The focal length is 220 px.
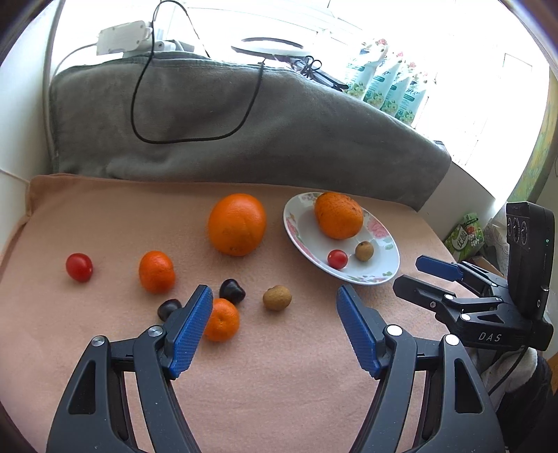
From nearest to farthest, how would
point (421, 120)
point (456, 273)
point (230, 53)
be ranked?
point (456, 273), point (230, 53), point (421, 120)

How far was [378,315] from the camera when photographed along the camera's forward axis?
0.264 ft

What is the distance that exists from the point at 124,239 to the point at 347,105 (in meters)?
0.36

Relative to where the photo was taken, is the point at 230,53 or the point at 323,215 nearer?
the point at 323,215

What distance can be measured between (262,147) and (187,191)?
127mm

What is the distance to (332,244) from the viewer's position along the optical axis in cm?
29.4

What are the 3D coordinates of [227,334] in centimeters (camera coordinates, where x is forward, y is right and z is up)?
(15.6, -3.8, -8.3)

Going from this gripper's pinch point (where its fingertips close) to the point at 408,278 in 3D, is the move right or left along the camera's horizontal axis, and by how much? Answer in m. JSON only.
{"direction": "right", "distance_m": 0.104}

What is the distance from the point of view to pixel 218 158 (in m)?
0.27

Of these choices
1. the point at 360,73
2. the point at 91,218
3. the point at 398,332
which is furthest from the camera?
the point at 360,73

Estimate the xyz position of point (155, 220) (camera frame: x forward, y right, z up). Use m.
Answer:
(0.244, -0.153, 0.014)

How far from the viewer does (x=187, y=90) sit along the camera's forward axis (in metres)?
0.20

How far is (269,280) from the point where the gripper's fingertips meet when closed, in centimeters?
10.2

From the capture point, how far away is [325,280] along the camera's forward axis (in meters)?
0.25

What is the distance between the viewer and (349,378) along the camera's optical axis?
0.16 meters

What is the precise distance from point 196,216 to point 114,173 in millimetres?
164

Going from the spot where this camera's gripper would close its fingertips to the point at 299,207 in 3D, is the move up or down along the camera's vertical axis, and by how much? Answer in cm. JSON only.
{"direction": "up", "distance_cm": 7.0}

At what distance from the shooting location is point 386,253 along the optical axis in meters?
0.28

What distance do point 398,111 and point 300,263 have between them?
55.5cm

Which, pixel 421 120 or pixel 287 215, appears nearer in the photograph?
pixel 287 215

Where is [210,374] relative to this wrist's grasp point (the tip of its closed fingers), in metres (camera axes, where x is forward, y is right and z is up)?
(0.011, -0.053, -0.081)

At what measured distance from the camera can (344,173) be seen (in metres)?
0.36

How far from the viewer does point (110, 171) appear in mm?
254

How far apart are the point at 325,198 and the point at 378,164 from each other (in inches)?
6.77

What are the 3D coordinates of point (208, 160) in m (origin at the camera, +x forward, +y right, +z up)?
(0.274, -0.092, 0.097)

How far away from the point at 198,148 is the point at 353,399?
0.34 metres
